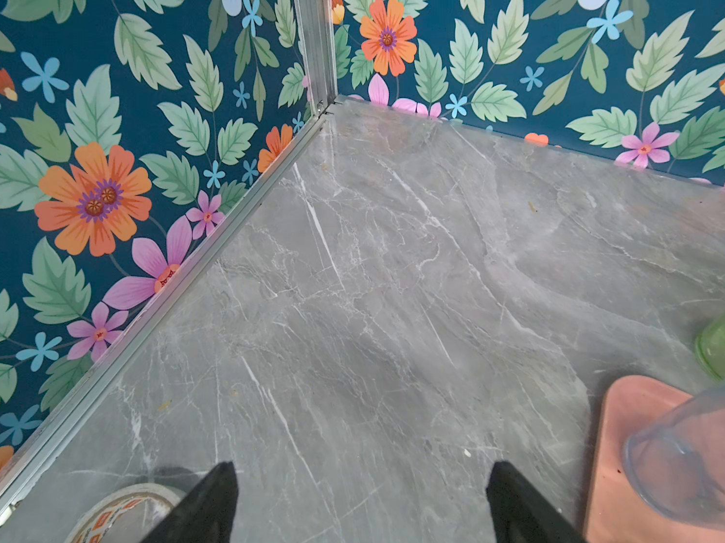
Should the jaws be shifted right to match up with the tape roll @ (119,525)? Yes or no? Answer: No.
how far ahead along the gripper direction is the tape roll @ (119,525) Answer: 8.1 centimetres.
